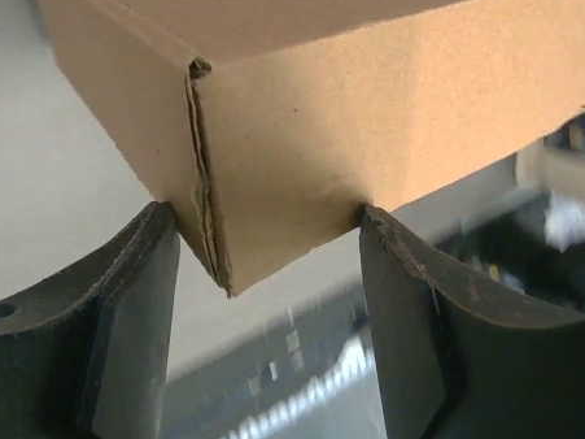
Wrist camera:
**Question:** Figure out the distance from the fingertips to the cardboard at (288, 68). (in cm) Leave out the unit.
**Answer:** 5.2

